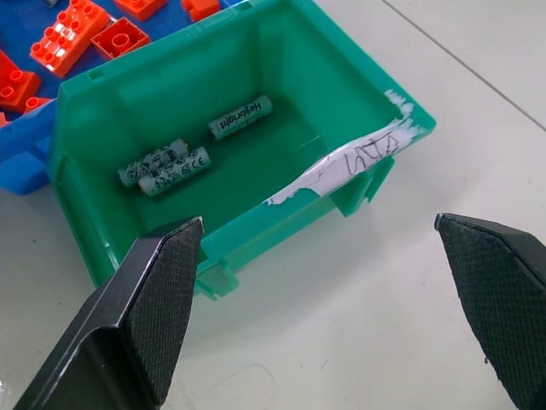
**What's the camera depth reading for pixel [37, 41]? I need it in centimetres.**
27.0 cm.

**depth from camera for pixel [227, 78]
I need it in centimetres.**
22.9 cm.

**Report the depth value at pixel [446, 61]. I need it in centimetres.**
27.0 cm.

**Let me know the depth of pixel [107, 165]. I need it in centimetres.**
22.1 cm.

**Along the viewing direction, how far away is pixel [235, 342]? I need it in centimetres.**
18.7 cm.

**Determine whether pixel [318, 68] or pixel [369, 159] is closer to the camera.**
Pixel [369, 159].

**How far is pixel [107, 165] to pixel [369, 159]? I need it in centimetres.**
16.6 cm.

